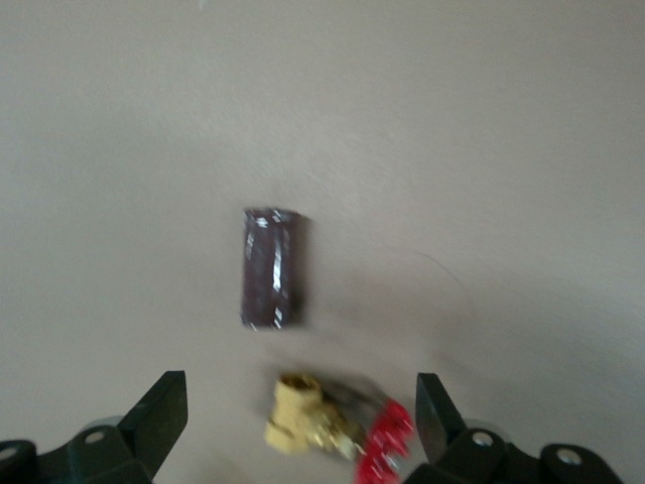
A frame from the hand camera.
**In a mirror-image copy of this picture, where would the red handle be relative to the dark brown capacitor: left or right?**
left

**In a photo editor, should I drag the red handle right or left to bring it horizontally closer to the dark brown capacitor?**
left

